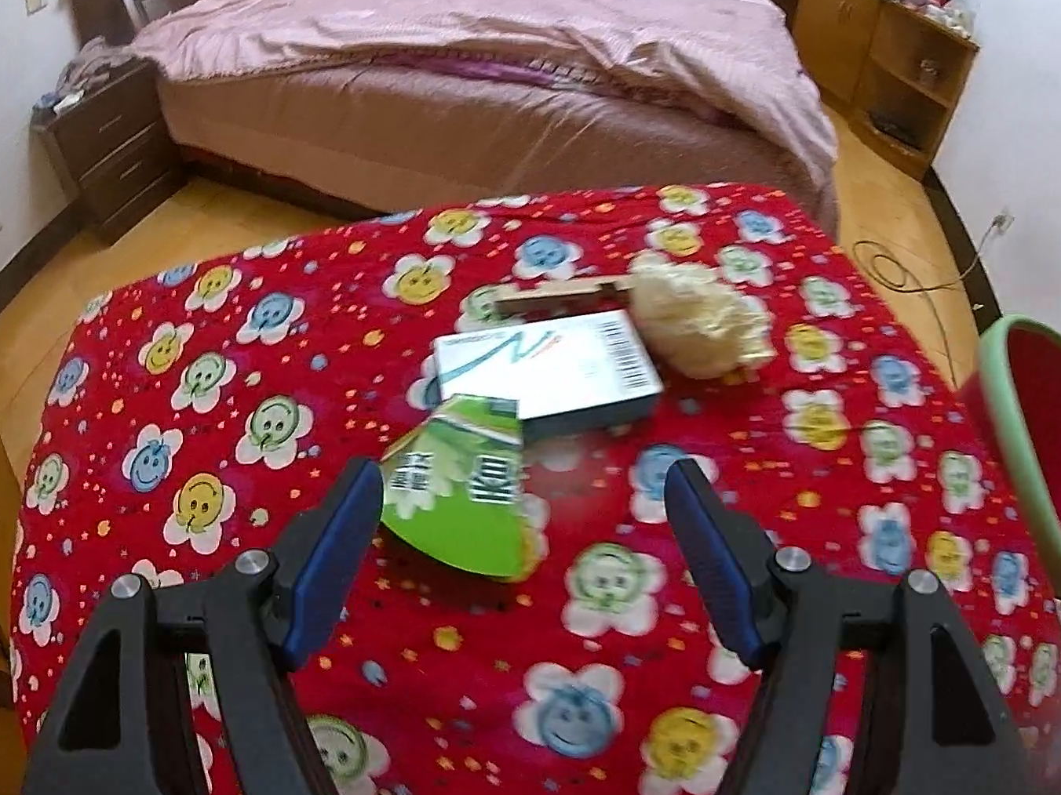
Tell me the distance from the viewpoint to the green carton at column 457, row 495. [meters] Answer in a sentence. Looking through the camera, the green carton at column 457, row 495 is about 0.155 m away.
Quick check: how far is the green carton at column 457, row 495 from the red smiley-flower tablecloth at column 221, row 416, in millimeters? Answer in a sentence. The direct distance between the green carton at column 457, row 495 and the red smiley-flower tablecloth at column 221, row 416 works out to 132 mm.
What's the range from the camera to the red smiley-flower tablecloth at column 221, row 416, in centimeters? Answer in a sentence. The distance between the lens and the red smiley-flower tablecloth at column 221, row 416 is 19.8 cm.
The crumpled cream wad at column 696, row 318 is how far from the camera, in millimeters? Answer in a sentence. In camera coordinates, the crumpled cream wad at column 696, row 318 has a depth of 196 mm.
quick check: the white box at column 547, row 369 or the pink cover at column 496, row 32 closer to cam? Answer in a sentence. Comparing the white box at column 547, row 369 with the pink cover at column 496, row 32, the nearer to the camera is the white box.
